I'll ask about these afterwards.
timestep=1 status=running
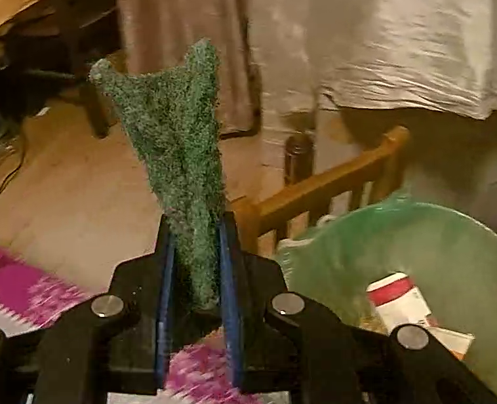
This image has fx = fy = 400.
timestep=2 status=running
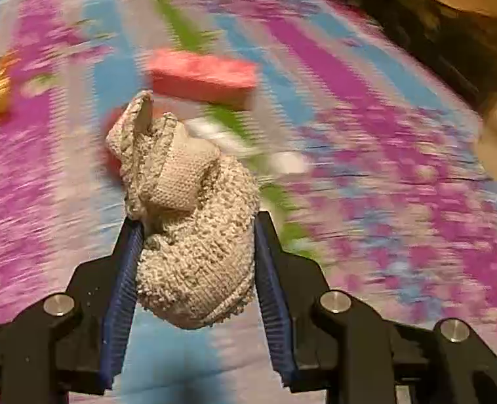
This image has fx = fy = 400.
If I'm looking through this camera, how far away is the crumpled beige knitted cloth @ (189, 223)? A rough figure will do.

approx. 11 cm

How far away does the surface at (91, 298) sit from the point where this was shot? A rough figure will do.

approx. 8 cm

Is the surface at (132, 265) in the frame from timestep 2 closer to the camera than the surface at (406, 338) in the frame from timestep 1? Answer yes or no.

no

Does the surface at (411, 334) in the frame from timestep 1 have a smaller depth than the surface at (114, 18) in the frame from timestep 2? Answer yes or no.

yes

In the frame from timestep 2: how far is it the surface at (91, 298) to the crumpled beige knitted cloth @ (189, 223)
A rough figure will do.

approx. 4 cm

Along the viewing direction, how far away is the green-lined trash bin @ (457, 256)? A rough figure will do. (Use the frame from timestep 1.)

approx. 40 cm

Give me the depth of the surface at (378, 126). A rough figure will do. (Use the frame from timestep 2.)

approx. 50 cm

